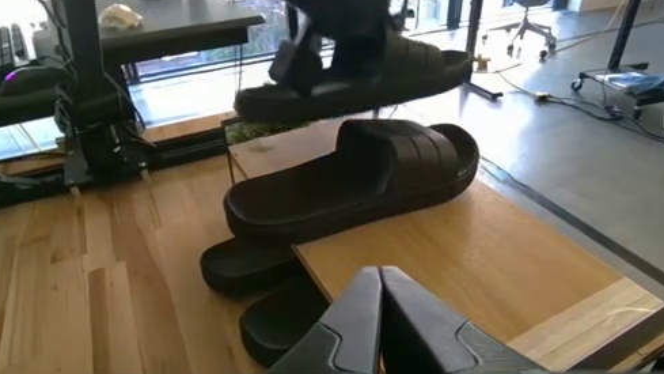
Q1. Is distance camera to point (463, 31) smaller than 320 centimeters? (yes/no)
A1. No

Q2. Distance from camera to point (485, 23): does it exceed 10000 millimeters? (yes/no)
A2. No

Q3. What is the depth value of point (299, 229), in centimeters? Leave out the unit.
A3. 34.6

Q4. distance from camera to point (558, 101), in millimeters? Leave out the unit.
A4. 3038

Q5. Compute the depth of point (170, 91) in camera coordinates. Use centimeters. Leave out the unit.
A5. 303.1

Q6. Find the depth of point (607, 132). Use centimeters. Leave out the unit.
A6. 266.0

